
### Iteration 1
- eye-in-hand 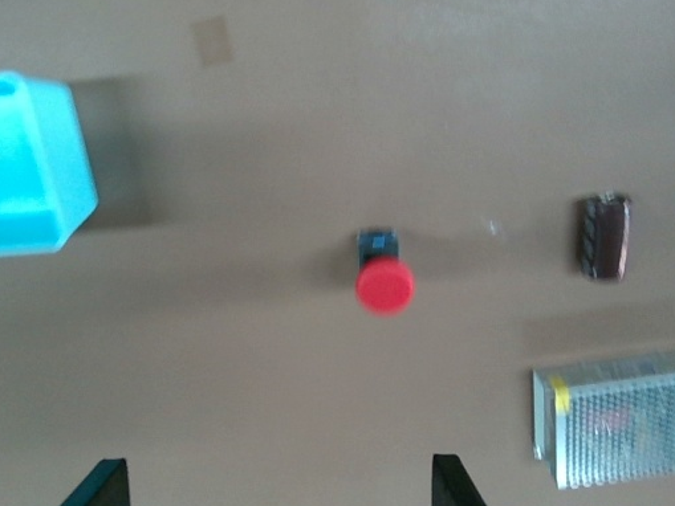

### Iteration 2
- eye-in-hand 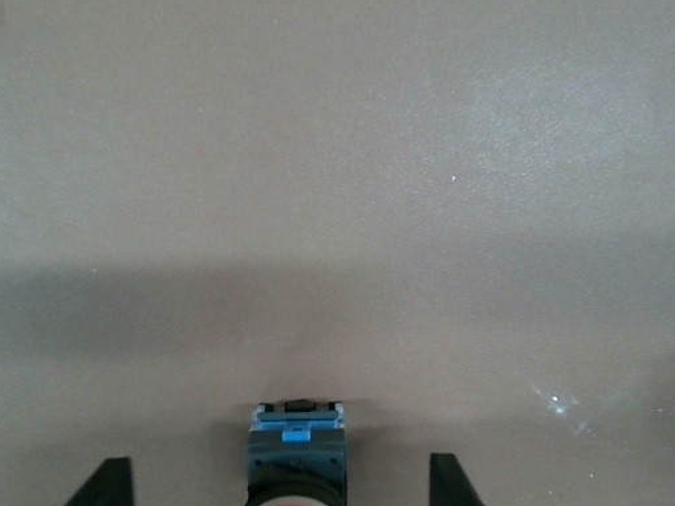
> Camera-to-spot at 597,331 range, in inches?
7.1 inches
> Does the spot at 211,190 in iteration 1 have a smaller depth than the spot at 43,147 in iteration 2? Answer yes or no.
no
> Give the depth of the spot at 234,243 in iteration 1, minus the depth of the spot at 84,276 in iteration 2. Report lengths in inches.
9.1 inches
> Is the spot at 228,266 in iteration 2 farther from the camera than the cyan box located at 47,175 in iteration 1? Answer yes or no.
no
